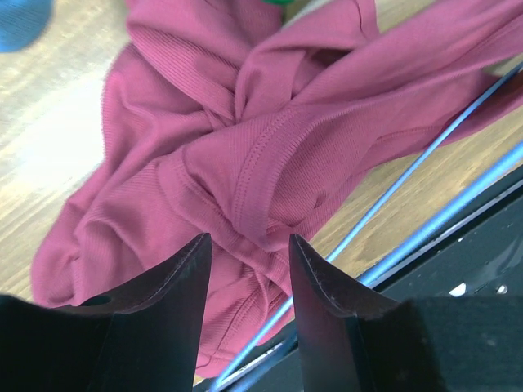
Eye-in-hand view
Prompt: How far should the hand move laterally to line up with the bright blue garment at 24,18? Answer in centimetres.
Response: 12.1 cm left

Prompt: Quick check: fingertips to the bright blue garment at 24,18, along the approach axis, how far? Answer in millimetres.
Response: ~102 mm

